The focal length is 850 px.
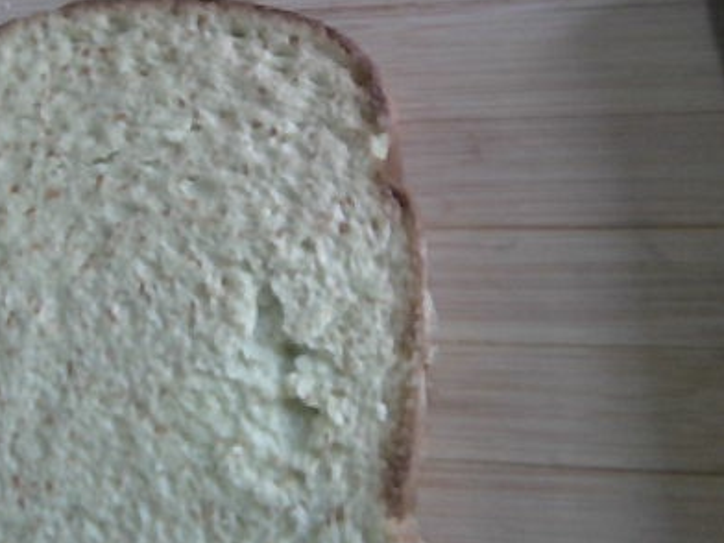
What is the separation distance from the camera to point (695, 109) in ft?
0.568

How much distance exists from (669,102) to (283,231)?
8.2 cm

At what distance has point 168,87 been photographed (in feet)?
0.542

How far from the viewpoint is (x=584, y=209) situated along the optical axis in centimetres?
17.3

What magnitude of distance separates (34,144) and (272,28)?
0.053 meters

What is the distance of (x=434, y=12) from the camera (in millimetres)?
182

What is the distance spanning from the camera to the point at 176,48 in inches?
6.56

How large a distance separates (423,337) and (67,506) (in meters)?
0.073

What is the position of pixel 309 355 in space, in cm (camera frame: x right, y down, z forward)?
(-1.0, 1.5, 15.9)

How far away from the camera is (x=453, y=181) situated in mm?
177

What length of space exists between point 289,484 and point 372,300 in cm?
3.7

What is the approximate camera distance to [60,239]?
163 mm

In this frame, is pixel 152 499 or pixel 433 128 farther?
pixel 433 128

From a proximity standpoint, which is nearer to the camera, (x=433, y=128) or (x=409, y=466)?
(x=409, y=466)

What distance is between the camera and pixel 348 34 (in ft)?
0.602

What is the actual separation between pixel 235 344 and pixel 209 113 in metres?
0.045

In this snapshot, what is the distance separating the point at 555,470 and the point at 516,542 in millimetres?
16

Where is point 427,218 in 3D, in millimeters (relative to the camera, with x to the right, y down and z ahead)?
(13, -11, 177)

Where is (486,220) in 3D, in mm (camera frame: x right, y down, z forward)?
(25, -10, 175)

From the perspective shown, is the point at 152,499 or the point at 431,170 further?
the point at 431,170

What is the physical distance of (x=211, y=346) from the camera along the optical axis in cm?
15.8
